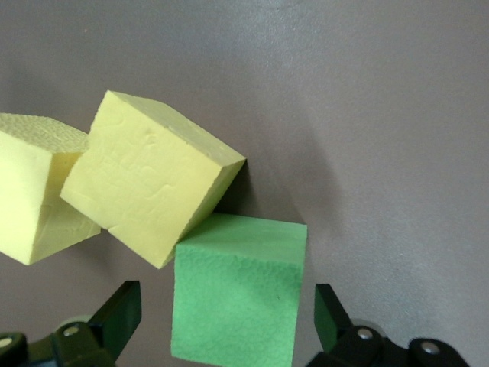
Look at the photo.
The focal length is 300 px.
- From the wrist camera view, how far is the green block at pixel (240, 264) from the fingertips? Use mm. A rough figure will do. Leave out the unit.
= 42
